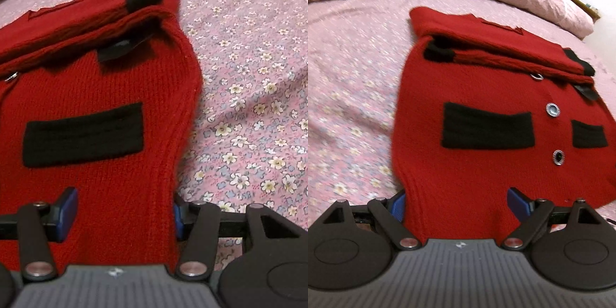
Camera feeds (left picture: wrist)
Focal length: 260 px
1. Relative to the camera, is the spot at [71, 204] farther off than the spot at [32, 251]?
yes
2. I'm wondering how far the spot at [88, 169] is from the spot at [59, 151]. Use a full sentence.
The distance of the spot at [59, 151] from the spot at [88, 169] is about 0.035 m.
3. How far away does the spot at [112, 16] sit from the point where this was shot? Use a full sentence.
The spot at [112, 16] has a depth from the camera of 0.269 m.
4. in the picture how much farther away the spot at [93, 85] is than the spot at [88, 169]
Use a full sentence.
Behind the spot at [88, 169], at a greater camera distance, sits the spot at [93, 85], by 0.037 m.
